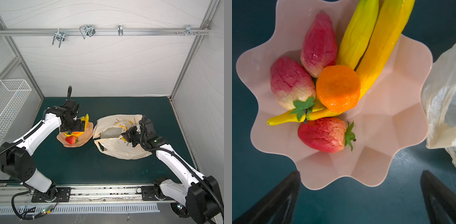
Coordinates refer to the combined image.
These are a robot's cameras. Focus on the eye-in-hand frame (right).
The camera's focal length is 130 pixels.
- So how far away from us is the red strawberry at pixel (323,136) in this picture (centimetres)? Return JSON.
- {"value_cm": 18.1}
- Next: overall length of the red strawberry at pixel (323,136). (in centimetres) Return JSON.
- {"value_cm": 8.5}
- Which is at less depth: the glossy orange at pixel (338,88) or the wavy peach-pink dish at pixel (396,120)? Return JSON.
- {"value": "glossy orange"}
